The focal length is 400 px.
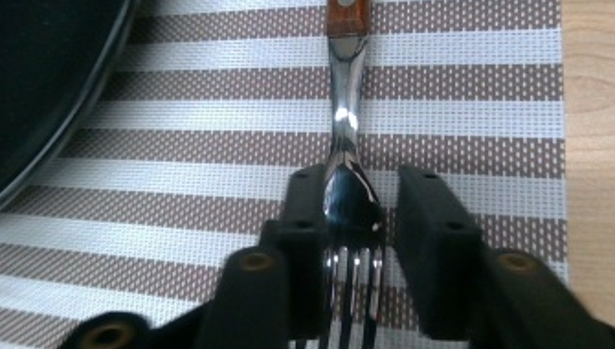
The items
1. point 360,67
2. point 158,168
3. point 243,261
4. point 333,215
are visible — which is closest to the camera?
point 243,261

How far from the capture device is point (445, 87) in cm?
12.1

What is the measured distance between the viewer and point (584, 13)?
115mm

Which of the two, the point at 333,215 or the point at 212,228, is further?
the point at 212,228

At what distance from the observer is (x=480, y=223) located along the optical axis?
0.363ft

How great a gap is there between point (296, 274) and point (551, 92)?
3.62 inches

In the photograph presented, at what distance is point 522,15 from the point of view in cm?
11.9

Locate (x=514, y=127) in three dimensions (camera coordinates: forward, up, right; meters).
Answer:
(0.113, 0.014, 0.060)

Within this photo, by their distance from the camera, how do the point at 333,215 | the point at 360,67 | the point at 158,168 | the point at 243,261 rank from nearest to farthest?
1. the point at 243,261
2. the point at 333,215
3. the point at 360,67
4. the point at 158,168

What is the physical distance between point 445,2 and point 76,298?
16.0 cm

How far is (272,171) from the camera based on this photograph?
0.430 ft

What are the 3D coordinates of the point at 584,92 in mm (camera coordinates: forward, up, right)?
(110, 23, 79)

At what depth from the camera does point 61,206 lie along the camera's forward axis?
15.1 cm

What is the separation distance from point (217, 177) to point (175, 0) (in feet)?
0.24

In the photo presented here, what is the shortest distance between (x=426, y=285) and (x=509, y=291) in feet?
0.06

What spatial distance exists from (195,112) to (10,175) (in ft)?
0.20

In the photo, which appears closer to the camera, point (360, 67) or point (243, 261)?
point (243, 261)

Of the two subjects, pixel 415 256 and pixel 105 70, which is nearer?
pixel 415 256

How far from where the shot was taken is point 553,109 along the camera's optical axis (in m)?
0.11

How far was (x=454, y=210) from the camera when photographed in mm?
77

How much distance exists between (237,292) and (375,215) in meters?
0.04

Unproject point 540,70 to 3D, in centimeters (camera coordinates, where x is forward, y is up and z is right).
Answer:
(11.4, 3.0, 6.9)

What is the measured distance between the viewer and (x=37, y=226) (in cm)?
15.2
